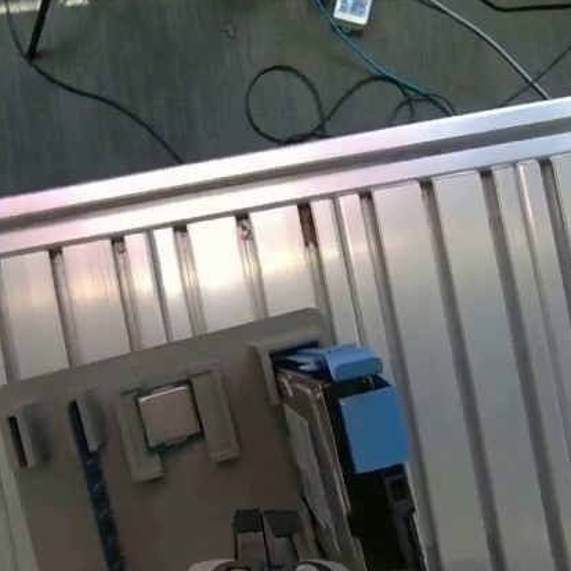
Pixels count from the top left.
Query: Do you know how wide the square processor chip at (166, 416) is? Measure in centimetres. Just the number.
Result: 3.2
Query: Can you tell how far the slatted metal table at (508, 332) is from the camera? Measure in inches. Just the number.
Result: 13.8
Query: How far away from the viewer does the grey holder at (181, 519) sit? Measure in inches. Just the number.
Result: 13.1
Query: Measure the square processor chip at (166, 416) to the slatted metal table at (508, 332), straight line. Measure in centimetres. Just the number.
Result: 22.3
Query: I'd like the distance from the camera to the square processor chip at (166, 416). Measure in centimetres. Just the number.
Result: 32.5
